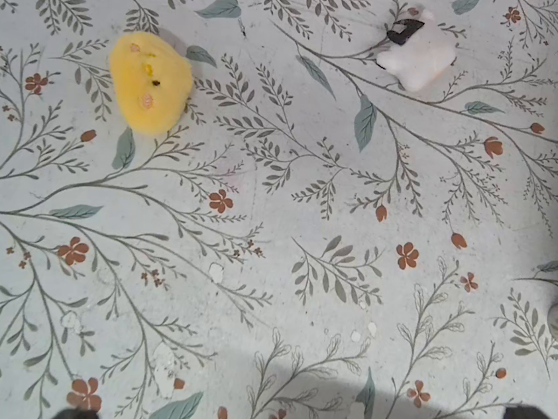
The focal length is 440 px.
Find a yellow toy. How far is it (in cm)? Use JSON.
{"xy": [150, 69], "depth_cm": 26.9}
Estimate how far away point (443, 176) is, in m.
0.311
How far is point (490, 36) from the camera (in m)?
0.349
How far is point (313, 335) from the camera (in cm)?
27.1
